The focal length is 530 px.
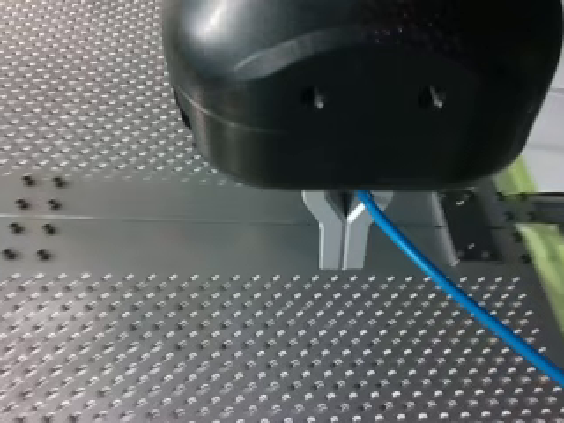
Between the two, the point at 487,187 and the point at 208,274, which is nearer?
the point at 208,274

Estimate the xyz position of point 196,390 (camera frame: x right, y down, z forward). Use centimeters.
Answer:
(-7.3, 15.3, 45.6)

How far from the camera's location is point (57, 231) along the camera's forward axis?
1.760 feet

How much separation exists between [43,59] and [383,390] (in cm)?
56.3

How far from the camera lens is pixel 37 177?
0.574m

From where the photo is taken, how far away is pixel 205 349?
479mm

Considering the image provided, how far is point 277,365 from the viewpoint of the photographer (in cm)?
47.8

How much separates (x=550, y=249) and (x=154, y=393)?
453 millimetres

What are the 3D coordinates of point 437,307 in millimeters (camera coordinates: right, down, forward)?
(158, 97, 534)

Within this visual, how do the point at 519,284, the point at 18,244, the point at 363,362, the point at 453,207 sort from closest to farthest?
the point at 363,362
the point at 18,244
the point at 519,284
the point at 453,207

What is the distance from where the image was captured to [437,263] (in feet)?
1.864

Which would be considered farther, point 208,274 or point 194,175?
point 194,175

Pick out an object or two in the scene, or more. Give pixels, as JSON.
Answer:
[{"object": "blue cable", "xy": [469, 307]}]

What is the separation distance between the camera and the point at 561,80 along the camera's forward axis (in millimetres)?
807

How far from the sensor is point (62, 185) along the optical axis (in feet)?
1.875

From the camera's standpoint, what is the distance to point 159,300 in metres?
0.503

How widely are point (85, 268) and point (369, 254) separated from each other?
28.3 cm

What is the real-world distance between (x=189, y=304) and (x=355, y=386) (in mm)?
170
